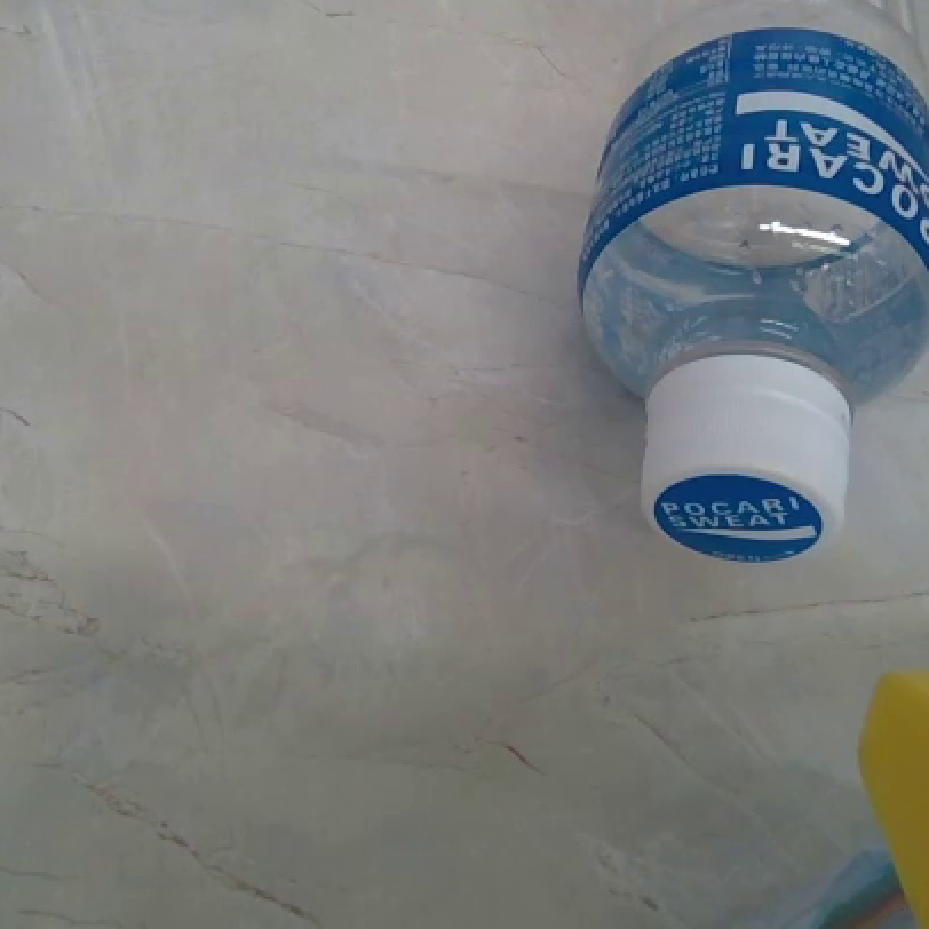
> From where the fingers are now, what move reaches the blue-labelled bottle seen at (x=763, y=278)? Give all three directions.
Looks like 0.058 m to the right, 0.024 m up and 0.071 m forward.
